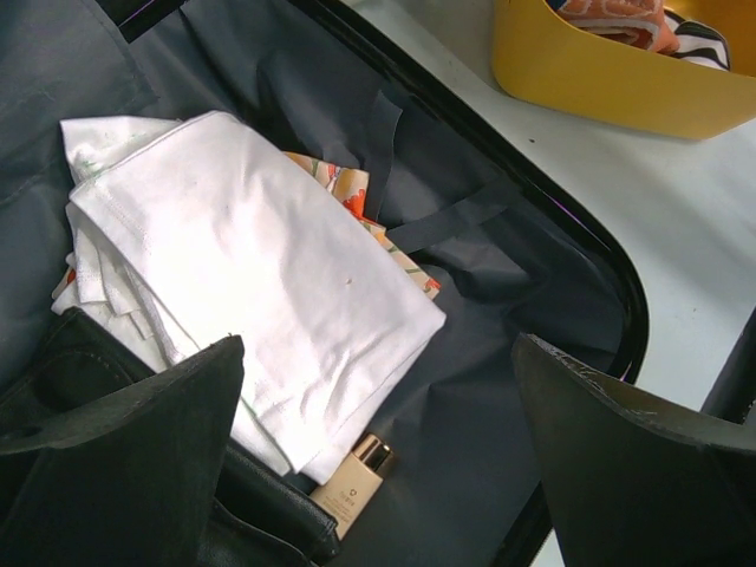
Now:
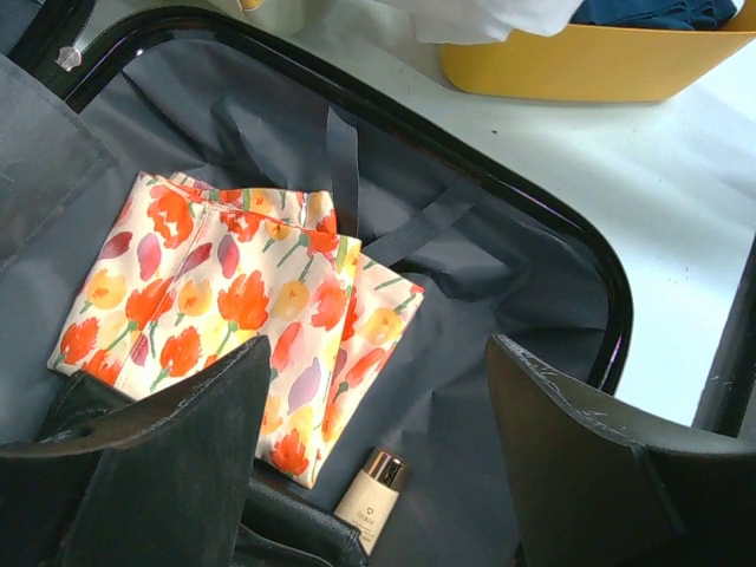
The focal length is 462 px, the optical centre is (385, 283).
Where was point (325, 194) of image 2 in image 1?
[357, 172]
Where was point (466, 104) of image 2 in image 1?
[508, 108]
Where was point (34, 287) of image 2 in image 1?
[52, 212]
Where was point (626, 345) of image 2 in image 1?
[636, 372]
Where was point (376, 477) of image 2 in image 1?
[363, 460]
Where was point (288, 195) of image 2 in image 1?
[320, 166]
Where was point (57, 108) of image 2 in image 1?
[110, 33]
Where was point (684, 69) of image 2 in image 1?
[731, 111]
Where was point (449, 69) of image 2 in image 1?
[499, 69]
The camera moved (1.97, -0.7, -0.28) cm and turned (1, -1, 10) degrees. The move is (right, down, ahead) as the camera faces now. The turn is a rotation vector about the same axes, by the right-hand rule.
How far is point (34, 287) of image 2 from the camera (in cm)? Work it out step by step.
Match in image 1: (52, 212)
Lens distortion: too large to triangulate
Estimated depth: about 33.3 cm
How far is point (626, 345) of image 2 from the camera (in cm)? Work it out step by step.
Match in image 1: (636, 372)
Lens distortion: small
With the camera's turn undone = (636, 372) rotated by (-1, 1, -10) degrees = (660, 335)
Shift in x = 660 - 626 = 34 px
Pixels from centre = 660 - 385 = 275 px
Depth = (focal length * move right - pixels from centre * move ahead) / shift = (462 * 1.97 - 275 * (-0.28)) / 34 = (910.14 - (-77)) / 34 = 987.14 / 34 = 29.0 cm
